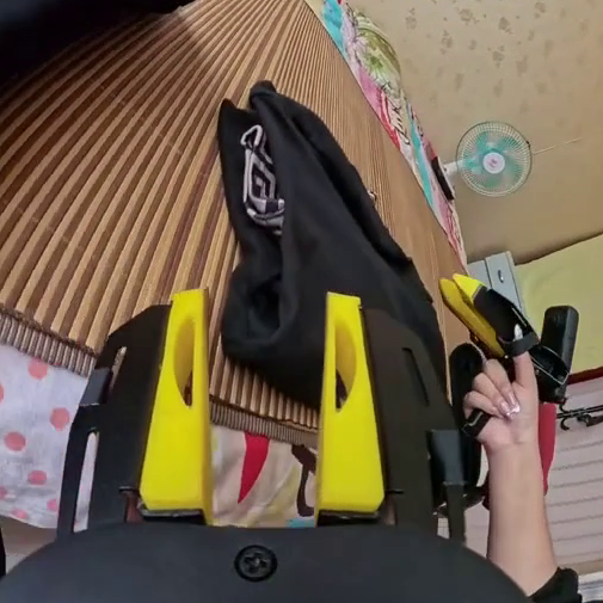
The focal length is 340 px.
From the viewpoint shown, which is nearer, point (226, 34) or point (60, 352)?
point (60, 352)

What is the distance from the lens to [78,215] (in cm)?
15.4

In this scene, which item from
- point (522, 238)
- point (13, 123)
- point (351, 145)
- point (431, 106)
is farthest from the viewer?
point (522, 238)

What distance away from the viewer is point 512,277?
2.30 meters

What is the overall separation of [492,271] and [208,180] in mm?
2664

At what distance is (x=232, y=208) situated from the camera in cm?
26.1

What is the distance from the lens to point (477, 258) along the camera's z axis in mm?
2569

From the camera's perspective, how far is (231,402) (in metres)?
0.21

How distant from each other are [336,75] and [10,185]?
73.2 centimetres

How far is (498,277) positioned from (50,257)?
2.77 meters

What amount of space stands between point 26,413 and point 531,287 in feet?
9.71

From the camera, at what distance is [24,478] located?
11.6 centimetres

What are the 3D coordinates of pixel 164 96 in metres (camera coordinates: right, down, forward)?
(-0.107, -0.166, 0.227)

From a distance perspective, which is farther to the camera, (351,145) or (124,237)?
(351,145)

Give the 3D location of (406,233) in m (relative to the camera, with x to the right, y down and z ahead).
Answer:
(0.242, -0.155, 0.750)

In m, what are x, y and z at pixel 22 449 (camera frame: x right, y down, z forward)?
(-0.129, 0.070, 0.114)

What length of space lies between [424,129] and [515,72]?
0.62 meters

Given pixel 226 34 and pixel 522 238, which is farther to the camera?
pixel 522 238

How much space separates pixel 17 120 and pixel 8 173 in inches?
1.45

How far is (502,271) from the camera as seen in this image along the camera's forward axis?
236.2 centimetres

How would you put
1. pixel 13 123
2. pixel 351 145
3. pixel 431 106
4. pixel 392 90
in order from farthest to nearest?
pixel 431 106
pixel 392 90
pixel 351 145
pixel 13 123

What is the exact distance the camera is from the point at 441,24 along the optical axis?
1.22m

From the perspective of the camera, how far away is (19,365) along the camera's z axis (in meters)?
0.12
